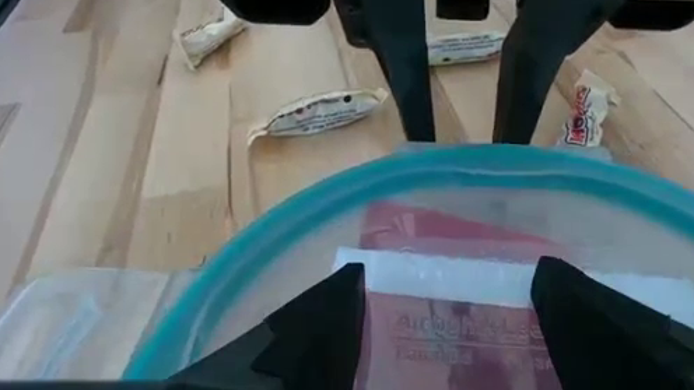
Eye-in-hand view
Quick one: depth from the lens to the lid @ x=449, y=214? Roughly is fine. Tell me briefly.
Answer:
Maybe 0.13m.
